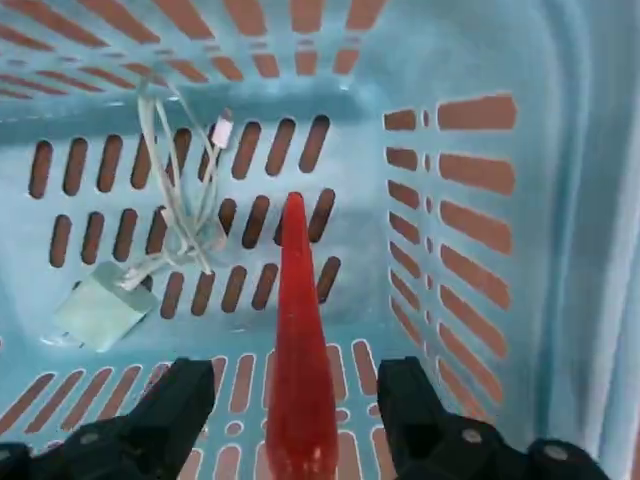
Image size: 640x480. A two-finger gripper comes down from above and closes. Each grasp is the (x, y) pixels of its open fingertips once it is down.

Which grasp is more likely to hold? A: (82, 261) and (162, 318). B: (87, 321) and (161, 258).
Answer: A

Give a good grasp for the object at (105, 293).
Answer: [[72, 265], [165, 321]]

